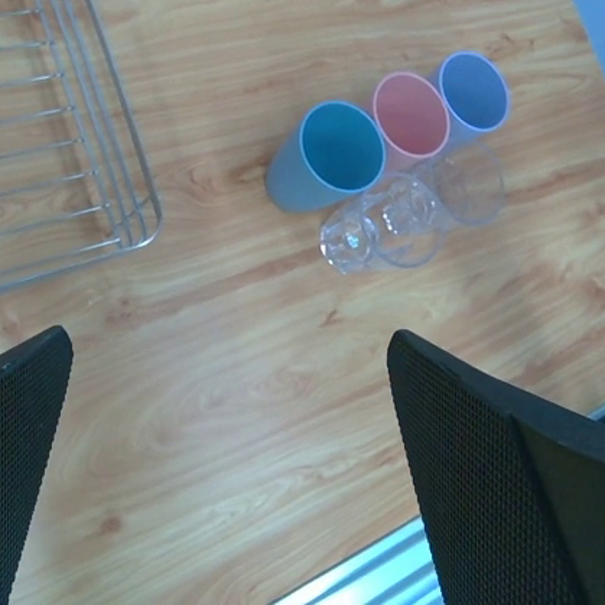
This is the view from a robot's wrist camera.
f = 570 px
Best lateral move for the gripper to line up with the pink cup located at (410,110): right.
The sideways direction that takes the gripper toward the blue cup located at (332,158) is right.
